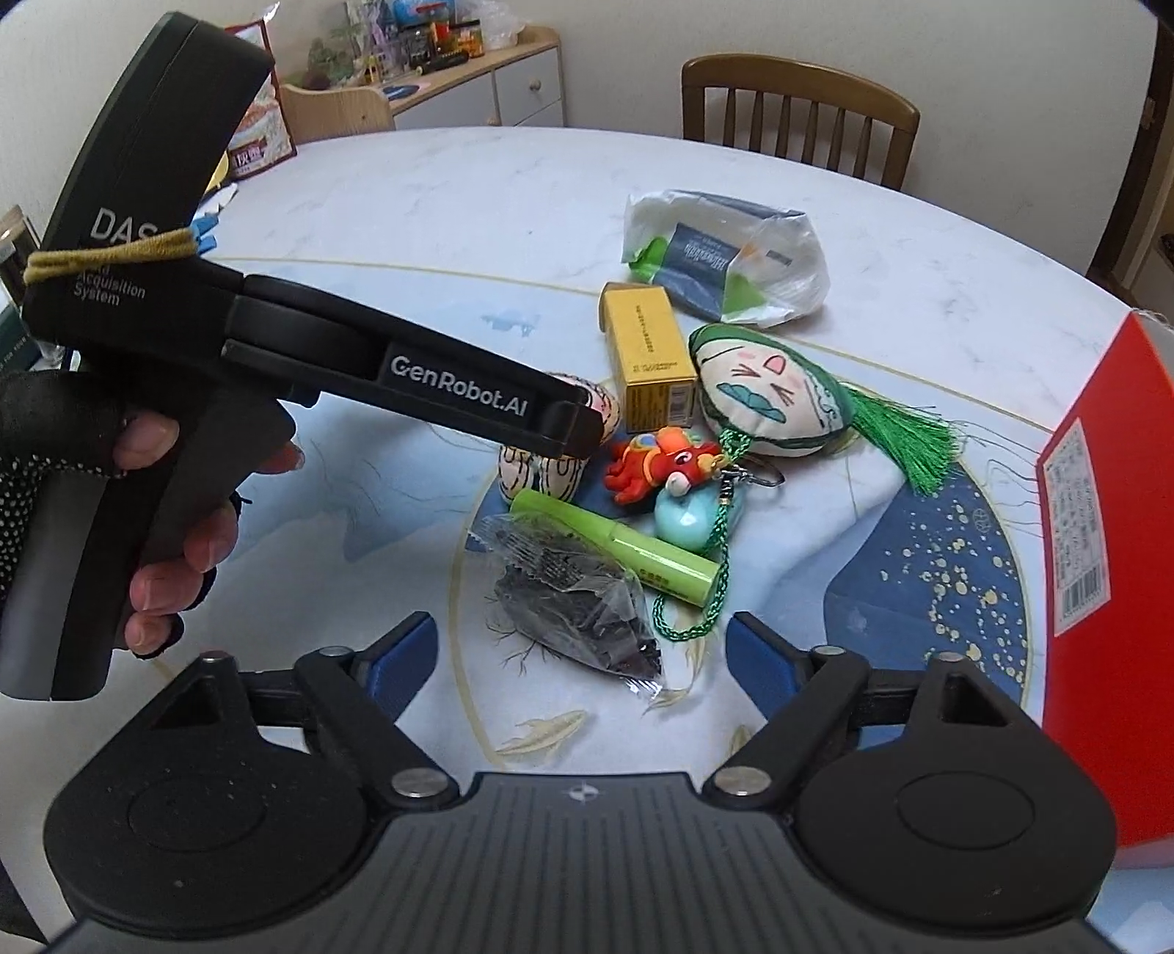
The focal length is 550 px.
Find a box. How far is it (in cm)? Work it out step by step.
Location: (654, 372)
Endpoints: (611, 364), (686, 345)
Apparent size = sqrt((686 - 611)**2 + (364 - 345)**2) = 77 px
True size ~ 3.4 cm
Distance = focal length * true size / apparent size = 550 * 3.4 / 77 = 24.3 cm
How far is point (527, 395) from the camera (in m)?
0.128
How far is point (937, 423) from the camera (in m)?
0.237
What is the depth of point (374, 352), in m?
0.106
